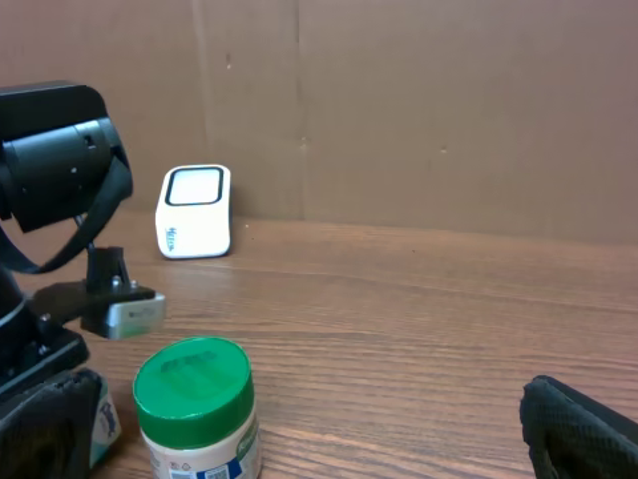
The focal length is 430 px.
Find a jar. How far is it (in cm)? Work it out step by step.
Pixel: (194, 405)
Endpoints: (137, 415), (255, 405)
Size in the image = sqrt((255 - 137)^2 + (415 - 405)^2) = 118 px
True size: about 6.3 cm
Depth = focal length * true size / size in the image = 430 * 6.3 / 118 = 23.0 cm
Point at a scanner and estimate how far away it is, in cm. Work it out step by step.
Pixel: (197, 210)
Endpoints: (156, 211), (230, 211)
Size in the image = 230 - 156 = 74 px
True size: about 9.2 cm
Depth = focal length * true size / size in the image = 430 * 9.2 / 74 = 53.5 cm
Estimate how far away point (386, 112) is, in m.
0.569
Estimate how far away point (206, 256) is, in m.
0.548
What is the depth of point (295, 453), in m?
0.294
